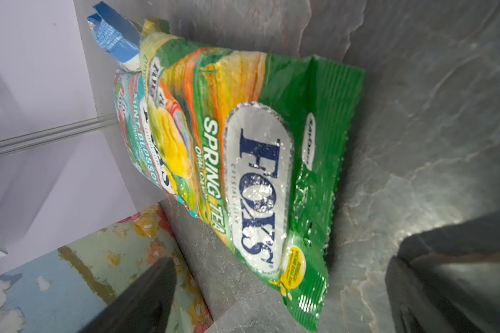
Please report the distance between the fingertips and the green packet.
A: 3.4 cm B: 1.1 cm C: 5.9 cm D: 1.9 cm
C: 5.9 cm
